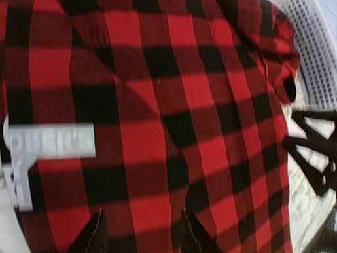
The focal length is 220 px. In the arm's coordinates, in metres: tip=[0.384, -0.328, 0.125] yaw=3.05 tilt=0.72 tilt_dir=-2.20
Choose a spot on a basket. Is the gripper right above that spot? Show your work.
Basket: at (320, 44)
Going straight down, the gripper lands at: (96, 186)
Gap right in the image ≈ 0.395 m
Gap up in the image ≈ 0.203 m
Image right, in the arm's axes = (cos(yaw), sin(yaw)) = (cos(3.05), sin(3.05)) = (-0.996, 0.091)
Image up, in the arm's axes = (-sin(yaw), cos(yaw)) = (-0.091, -0.996)
Move = gap right × image right + gap up × image up = 0.395 × (-0.996, 0.091) + 0.203 × (-0.091, -0.996) = (-0.412, -0.166) m
Goal = tip + move = (0.384, -0.328) + (-0.412, -0.166) = (-0.028, -0.494) m
Distance to move = √((-0.412)² + (-0.166)²) = 0.444 m
Lined up (within 0.02 m)? 0.444 ≥ 0.02, so no
